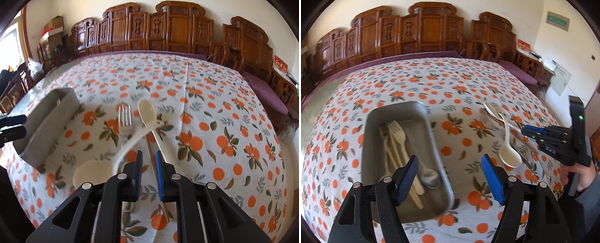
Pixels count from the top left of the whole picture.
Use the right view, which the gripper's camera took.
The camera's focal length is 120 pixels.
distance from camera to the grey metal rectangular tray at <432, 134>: 18.0cm
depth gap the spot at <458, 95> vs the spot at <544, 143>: 19.2cm
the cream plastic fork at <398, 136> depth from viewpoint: 21.7cm
